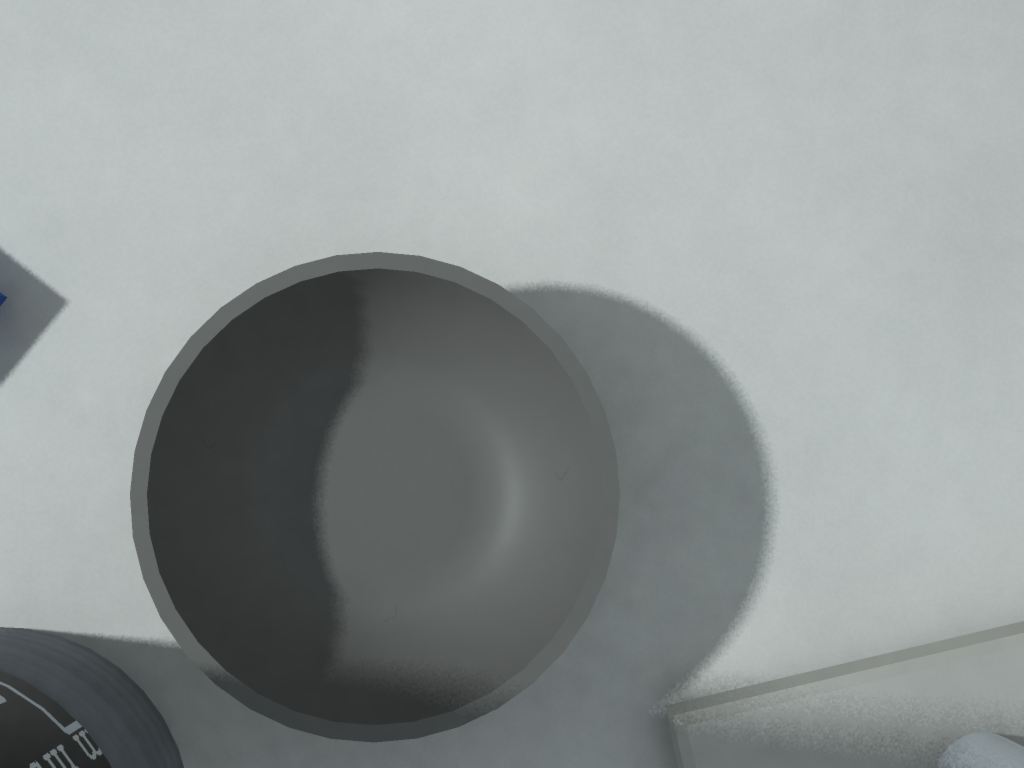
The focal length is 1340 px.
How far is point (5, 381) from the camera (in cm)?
26.7
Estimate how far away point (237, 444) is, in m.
0.259
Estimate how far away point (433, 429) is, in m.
0.265
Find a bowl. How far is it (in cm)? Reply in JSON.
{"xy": [374, 497], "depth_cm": 26.3}
